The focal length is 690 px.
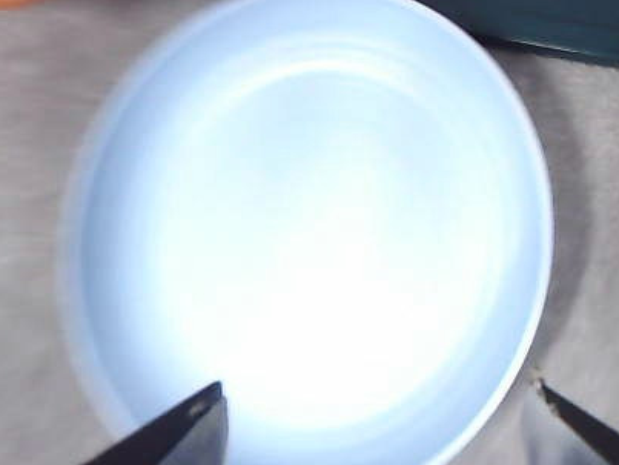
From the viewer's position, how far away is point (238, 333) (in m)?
0.29

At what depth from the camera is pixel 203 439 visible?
0.365 feet

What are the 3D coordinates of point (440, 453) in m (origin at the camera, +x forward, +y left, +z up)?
(0.245, -0.047, -0.080)

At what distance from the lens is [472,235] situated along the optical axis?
0.842ft

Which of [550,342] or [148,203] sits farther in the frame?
[148,203]

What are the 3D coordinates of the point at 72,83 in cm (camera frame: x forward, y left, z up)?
(34.4, 11.1, 7.0)

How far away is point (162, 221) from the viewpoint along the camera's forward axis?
0.31 m

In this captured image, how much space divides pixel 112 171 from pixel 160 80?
0.146ft

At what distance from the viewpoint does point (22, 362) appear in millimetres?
337

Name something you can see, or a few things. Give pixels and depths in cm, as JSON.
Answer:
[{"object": "blue plate", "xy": [320, 206], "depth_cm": 28.3}]

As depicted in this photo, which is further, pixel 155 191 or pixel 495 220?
pixel 155 191

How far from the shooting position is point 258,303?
0.947 ft

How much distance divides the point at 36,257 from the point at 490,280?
21.4 cm

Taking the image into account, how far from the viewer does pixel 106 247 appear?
313 mm

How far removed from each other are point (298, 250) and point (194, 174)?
0.06 metres

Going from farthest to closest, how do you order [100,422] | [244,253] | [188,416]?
[100,422]
[244,253]
[188,416]

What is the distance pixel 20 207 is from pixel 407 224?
193mm

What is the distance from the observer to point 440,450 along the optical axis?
0.807 ft
